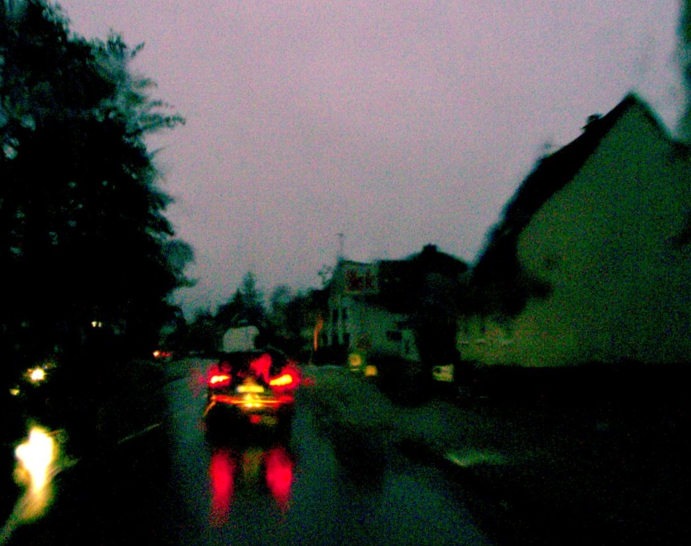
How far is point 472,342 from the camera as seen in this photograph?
25.2 meters

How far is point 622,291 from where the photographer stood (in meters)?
20.5

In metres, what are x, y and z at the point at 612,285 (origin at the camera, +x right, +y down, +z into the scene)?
(8.03, 0.46, 20.40)

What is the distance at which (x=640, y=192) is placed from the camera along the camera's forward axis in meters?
21.1

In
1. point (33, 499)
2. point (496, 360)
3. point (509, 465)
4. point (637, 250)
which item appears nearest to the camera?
point (33, 499)

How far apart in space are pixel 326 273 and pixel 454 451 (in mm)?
29503

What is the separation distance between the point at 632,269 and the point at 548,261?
2904 mm

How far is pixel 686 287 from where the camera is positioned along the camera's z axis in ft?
69.3

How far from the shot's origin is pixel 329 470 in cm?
793

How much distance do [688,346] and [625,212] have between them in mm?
4590

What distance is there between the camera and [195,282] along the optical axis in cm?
2776

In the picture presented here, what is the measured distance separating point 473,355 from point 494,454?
55.6ft

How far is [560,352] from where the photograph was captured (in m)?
19.7

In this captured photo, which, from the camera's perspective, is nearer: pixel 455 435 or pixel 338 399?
pixel 455 435

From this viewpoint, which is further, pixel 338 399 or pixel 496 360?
pixel 496 360

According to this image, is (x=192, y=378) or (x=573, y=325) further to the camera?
(x=573, y=325)

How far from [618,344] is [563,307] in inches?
85.1

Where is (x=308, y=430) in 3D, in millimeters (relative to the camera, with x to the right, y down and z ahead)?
(-741, 3061, 12047)

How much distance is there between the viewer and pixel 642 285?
20771mm

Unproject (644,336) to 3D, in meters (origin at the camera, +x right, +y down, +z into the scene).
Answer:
(9.10, 2.05, 20.54)

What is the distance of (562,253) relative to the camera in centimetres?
2003

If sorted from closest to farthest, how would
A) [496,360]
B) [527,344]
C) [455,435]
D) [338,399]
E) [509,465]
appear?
[509,465]
[455,435]
[338,399]
[527,344]
[496,360]

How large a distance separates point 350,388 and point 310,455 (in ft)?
48.2
